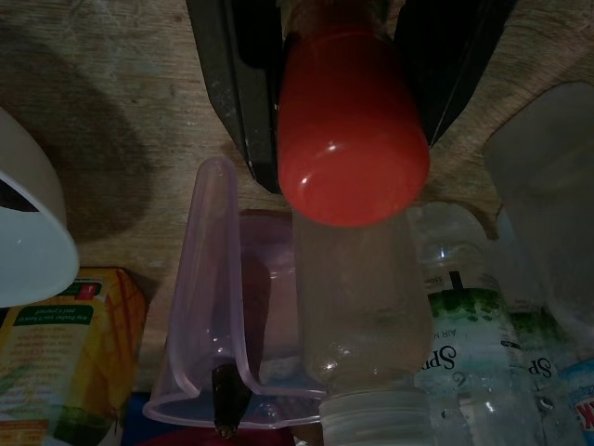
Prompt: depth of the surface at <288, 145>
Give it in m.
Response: 0.064 metres

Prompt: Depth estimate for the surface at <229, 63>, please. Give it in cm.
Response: 6.2 centimetres

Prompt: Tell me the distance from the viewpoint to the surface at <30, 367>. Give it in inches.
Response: 8.3 inches

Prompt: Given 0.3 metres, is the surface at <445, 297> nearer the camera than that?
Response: yep

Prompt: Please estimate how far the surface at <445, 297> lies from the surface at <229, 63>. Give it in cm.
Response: 15.9 centimetres

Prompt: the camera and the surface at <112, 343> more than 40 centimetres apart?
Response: nope

